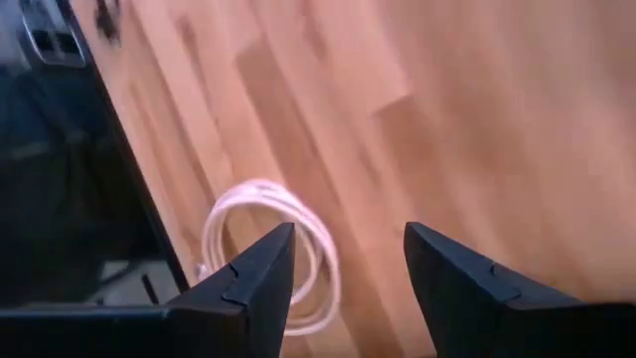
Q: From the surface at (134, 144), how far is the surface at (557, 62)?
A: My estimate is 16.6 in.
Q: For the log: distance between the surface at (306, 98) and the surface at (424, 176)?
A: Just about 4.7 in.
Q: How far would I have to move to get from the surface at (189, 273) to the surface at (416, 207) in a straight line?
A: Around 11.4 in.
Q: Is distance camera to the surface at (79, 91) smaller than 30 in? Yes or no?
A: Yes.
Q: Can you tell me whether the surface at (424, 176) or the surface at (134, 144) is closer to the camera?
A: Going with the surface at (424, 176).
